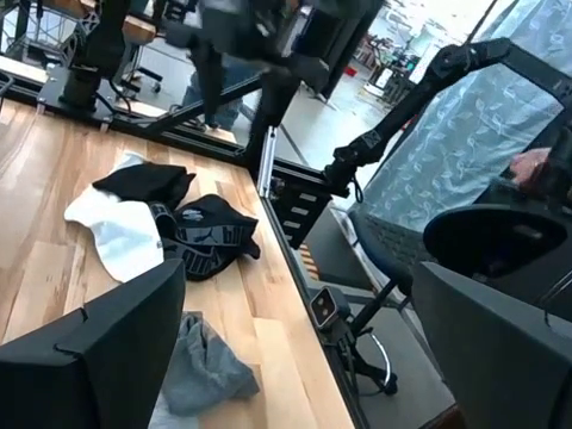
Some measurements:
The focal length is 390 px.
Is it the spot at [414, 384] or the spot at [311, 392] that's closer to the camera?
(A) the spot at [311, 392] (B) the spot at [414, 384]
A
Is it the spot at [405, 157] or the spot at [10, 310] that's closer to the camera?
(A) the spot at [405, 157] (B) the spot at [10, 310]
B
Is it the spot at [131, 149] or the spot at [328, 283] that's closer to the camera?
(A) the spot at [328, 283] (B) the spot at [131, 149]
B
What is the distance between the camera and the spot at [335, 215]?
(A) 342 cm (B) 1472 cm (C) 710 cm
A
